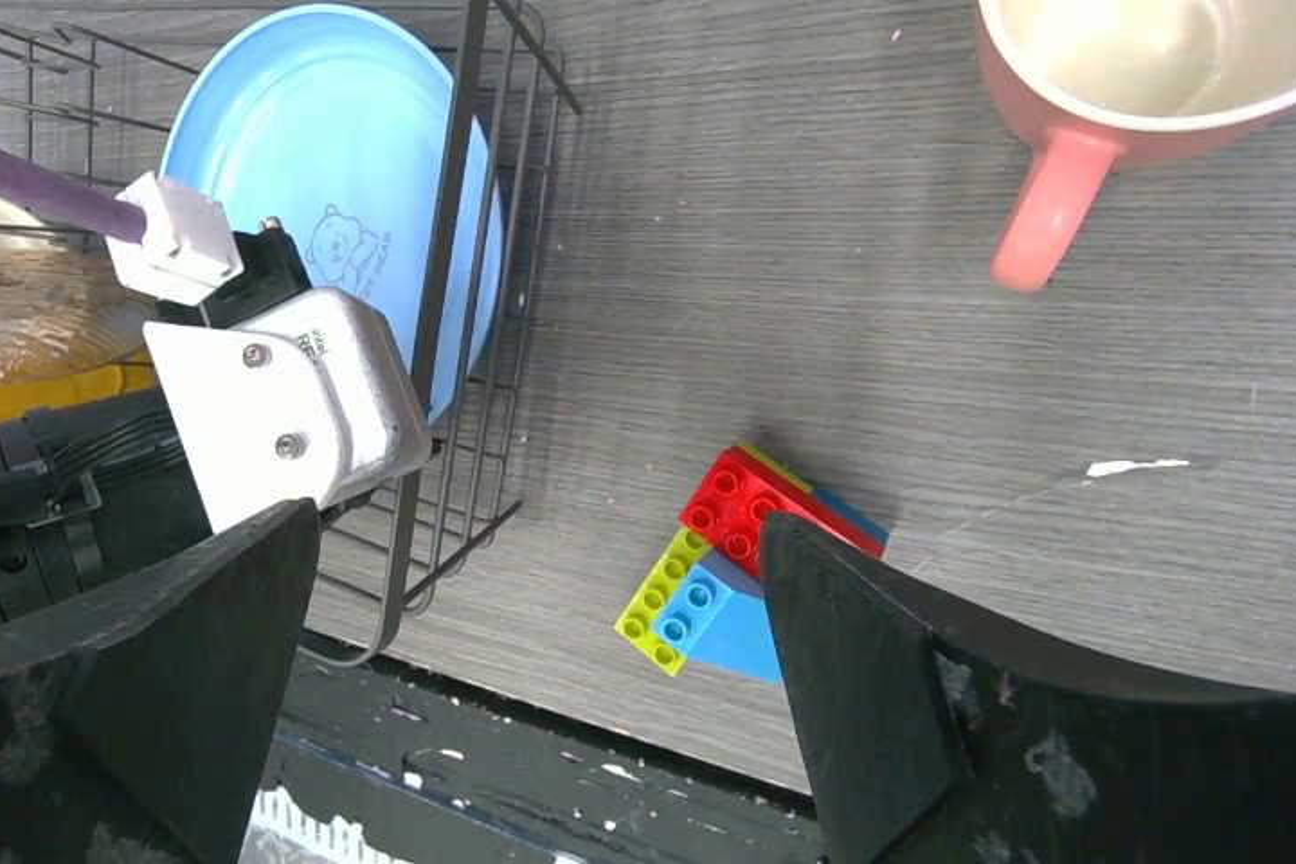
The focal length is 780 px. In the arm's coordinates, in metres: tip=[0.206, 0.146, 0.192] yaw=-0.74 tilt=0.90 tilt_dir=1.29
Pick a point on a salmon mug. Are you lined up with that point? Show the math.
Salmon mug: at (1134, 81)
Going straight down, the gripper lands at: (744, 444)
Offset right in the image ≈ 0.111 m
Offset up in the image ≈ 0.117 m
Image right, in the arm's axes = (cos(yaw), sin(yaw)) = (cos(-0.74), sin(-0.74)) = (0.738, -0.674)
Image up, in the arm's axes = (-sin(yaw), cos(yaw)) = (0.674, 0.738)
Move = offset right × image right + offset up × image up = 0.111 × (0.738, -0.674) + 0.117 × (0.674, 0.738) = (0.161, 0.012) m
New position = tip + move = (0.206, 0.146) + (0.161, 0.012) = (0.367, 0.158) m
Distance to move = √(0.161² + 0.012²) = 0.161 m
Lined up (within 0.02 m)? 0.161 ≥ 0.02, so no
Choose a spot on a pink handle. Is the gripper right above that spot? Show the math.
Pink handle: at (1070, 162)
Going straight down, the gripper lands at: (744, 444)
Offset right in the image ≈ 0.090 m
Offset up in the image ≈ 0.077 m
Image right, in the arm's axes = (cos(yaw), sin(yaw)) = (cos(-0.74), sin(-0.74)) = (0.738, -0.674)
Image up, in the arm's axes = (-sin(yaw), cos(yaw)) = (0.674, 0.738)
Move = offset right × image right + offset up × image up = 0.090 × (0.738, -0.674) + 0.077 × (0.674, 0.738) = (0.118, -0.004) m
New position = tip + move = (0.206, 0.146) + (0.118, -0.004) = (0.324, 0.142) m
Distance to move = √(0.118² + (-0.004)²) = 0.118 m
Lined up (within 0.02 m)? 0.118 ≥ 0.02, so no
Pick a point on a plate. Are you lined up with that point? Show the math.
Plate: at (306, 135)
Going straight down, the gripper lands at: (744, 444)
Offset right in the image ≈ -0.198 m
Offset up in the image ≈ 0.131 m
Image right, in the arm's axes = (cos(yaw), sin(yaw)) = (cos(-0.74), sin(-0.74)) = (0.738, -0.674)
Image up, in the arm's axes = (-sin(yaw), cos(yaw)) = (0.674, 0.738)
Move = offset right × image right + offset up × image up = -0.198 × (0.738, -0.674) + 0.131 × (0.674, 0.738) = (-0.058, 0.230) m
New position = tip + move = (0.206, 0.146) + (-0.058, 0.230) = (0.148, 0.376) m
Distance to move = √((-0.058)² + 0.230²) = 0.237 m
Lined up (within 0.02 m)? 0.237 ≥ 0.02, so no
